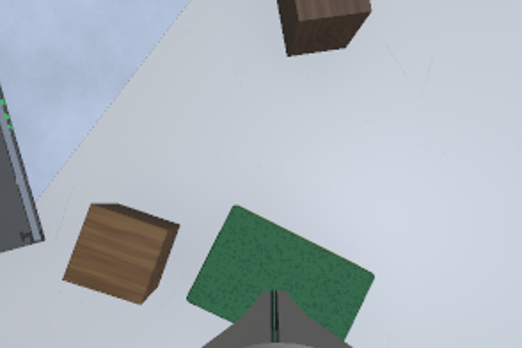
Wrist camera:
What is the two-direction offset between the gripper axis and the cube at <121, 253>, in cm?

7.9 cm left and 1.3 cm up

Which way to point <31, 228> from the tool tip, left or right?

left

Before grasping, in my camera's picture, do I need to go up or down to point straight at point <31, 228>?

up

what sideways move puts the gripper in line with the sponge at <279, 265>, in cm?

0.4 cm right

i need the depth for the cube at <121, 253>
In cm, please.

18.7 cm

